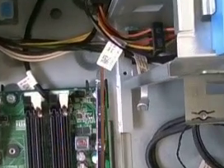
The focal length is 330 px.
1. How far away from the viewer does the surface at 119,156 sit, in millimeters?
282 millimeters
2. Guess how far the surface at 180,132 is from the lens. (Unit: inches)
11.6 inches
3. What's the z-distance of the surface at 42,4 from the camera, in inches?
11.0 inches
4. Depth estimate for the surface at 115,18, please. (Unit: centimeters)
23.8 centimeters
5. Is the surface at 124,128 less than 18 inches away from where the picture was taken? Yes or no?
Yes
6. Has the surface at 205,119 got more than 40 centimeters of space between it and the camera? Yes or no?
No
